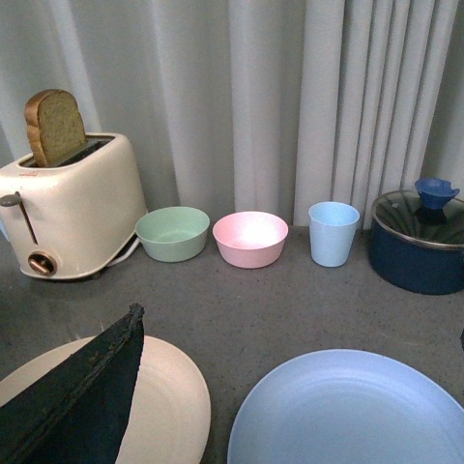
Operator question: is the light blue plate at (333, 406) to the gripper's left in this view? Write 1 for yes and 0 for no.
0
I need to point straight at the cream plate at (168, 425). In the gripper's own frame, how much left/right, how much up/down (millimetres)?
103 left and 266 down
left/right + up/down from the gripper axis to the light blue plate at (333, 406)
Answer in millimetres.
57 right and 270 down
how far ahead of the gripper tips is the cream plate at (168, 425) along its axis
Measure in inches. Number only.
5.8
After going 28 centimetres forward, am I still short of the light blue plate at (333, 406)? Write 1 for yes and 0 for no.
0
